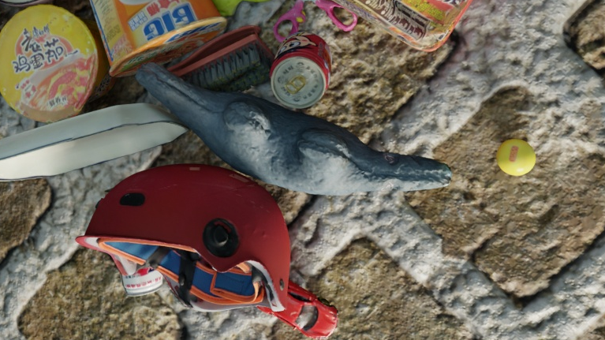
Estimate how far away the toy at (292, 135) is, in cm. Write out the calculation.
Opposite edges: (136, 77), (447, 185)
Actual span ≈ 37.2 cm
Apparent span = sqrt((447 - 136)^2 + (185 - 77)^2) = 329 px
Focal length ≈ 720 px
Depth = focal length * actual span / apparent span = 720 * 37.2 / 329 = 81.4 cm
